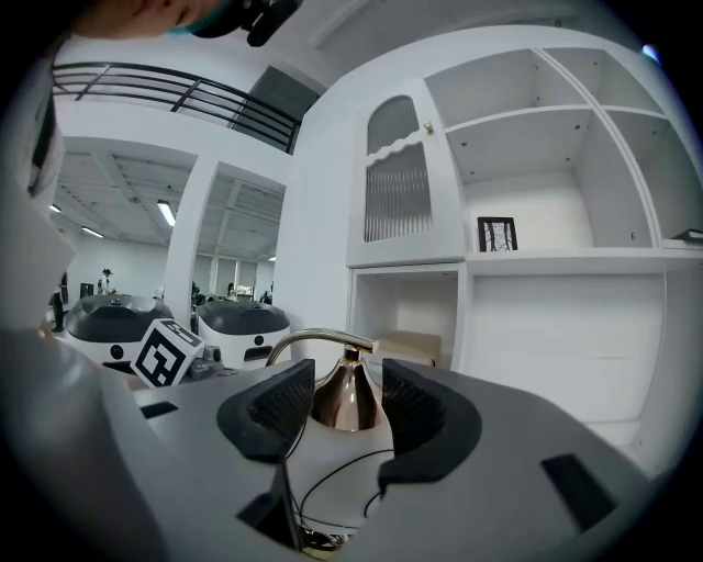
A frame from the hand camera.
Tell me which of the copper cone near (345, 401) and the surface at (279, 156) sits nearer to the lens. the copper cone near (345, 401)
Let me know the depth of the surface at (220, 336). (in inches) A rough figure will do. approx. 25in
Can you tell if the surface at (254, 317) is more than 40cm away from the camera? yep
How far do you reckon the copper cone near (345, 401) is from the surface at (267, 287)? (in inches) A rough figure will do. approx. 244in
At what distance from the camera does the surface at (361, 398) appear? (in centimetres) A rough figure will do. approx. 8cm
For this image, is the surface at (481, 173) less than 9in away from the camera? nope
